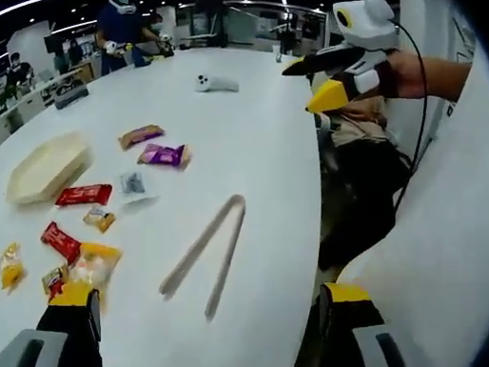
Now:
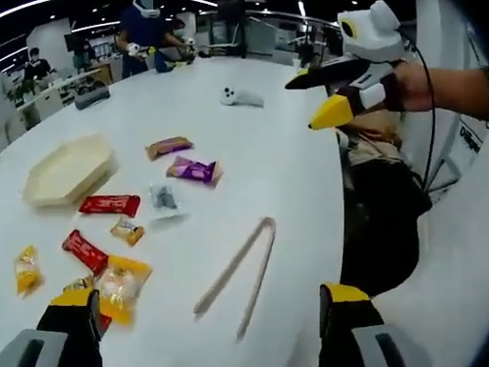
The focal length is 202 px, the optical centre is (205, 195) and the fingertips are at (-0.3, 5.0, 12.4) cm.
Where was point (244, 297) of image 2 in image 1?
[213, 274]
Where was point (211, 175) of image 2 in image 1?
[180, 158]
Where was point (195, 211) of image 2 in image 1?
[164, 193]
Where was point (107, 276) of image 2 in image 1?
[79, 263]
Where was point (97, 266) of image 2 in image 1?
[70, 254]
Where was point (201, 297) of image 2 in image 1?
[166, 277]
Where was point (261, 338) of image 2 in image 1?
[232, 317]
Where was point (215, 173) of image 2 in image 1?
[184, 156]
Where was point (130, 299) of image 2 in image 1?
[101, 284]
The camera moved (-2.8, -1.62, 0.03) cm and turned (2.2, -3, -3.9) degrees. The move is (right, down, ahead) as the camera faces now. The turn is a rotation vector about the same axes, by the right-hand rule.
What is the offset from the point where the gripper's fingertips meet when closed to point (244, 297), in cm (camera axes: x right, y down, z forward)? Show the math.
Same point in image 1: (213, 274)
Lens distortion: too large to triangulate
Estimated depth ≈ 18.4 cm
Right of the camera ≈ 3.9 cm
Down from the camera ≈ 10.3 cm
From the fingertips = (right, down, depth) - fingertips = (3.9, 10.3, 18.4) - (-0.3, 5.0, 12.4) = (4.2, 5.3, 6.0) cm
Between the fingers? no
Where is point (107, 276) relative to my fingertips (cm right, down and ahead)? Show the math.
Same point in image 1: (79, 263)
Lens distortion: too large to triangulate
Estimated depth ≈ 18.3 cm
Right of the camera ≈ -10.4 cm
Down from the camera ≈ 8.6 cm
From the fingertips = (right, down, depth) - fingertips = (-10.4, 8.6, 18.3) - (-0.3, 5.0, 12.4) = (-10.1, 3.6, 5.9) cm
Between the fingers? no
